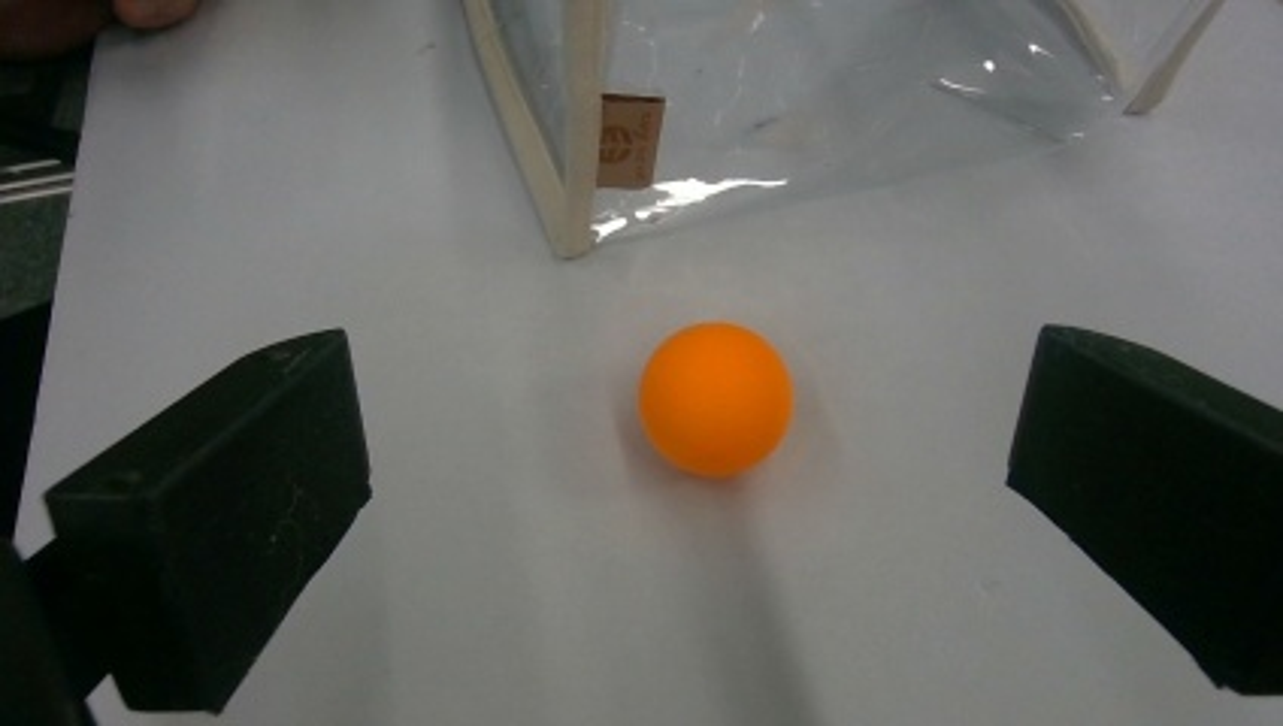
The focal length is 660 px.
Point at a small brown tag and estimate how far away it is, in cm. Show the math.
Position in the image: (630, 140)
Opposite edges: (599, 139), (657, 144)
Size in the image = sqrt((657 - 599)^2 + (144 - 139)^2) = 58 px
True size: about 1.6 cm
Depth = focal length * true size / size in the image = 660 * 1.6 / 58 = 18.2 cm
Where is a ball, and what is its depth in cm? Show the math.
Position in the image: (715, 400)
Opposite edges: (660, 344), (769, 453)
Size in the image = sqrt((769 - 660)^2 + (453 - 344)^2) = 154 px
True size: about 3.9 cm
Depth = focal length * true size / size in the image = 660 * 3.9 / 154 = 16.7 cm
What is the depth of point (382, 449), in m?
0.188
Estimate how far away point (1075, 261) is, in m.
0.222
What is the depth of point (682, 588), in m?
0.171
